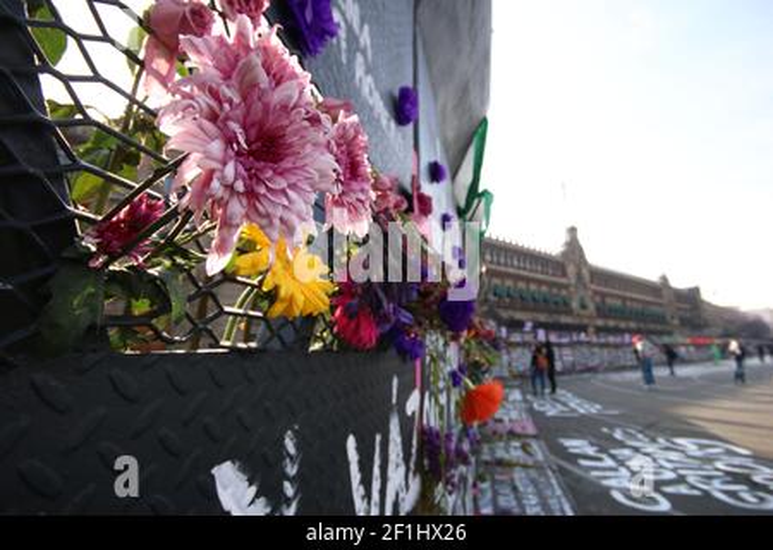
range to the green leaf @ <71, 305>:
22.8 centimeters
the pink chrysanthemum flower @ <249, 140> observed depth:
22.1 centimeters
the point at <47, 222> depth (from camera):
23.4 centimeters
the point at <86, 415> distance to camera:
24.1 centimeters
camera depth of the point at <198, 401>:
30.1 centimeters
the green leaf @ <71, 305> → the point at <47, 222> length:
4.0 centimeters
